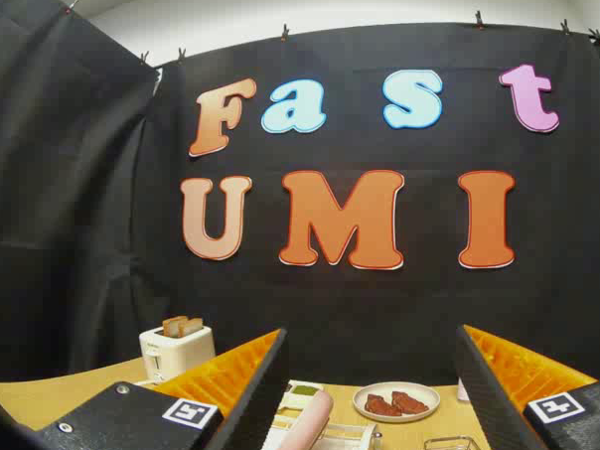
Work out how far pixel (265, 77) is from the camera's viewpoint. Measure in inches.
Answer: Roughly 40.4 in.
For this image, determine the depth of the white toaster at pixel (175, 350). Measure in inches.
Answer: Roughly 24.5 in.
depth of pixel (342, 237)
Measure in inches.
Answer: Roughly 33.3 in.
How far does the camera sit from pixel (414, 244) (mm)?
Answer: Roughly 782 mm.
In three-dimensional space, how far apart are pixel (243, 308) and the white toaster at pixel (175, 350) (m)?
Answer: Roughly 0.323 m.
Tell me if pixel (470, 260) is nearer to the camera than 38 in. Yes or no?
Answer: Yes.
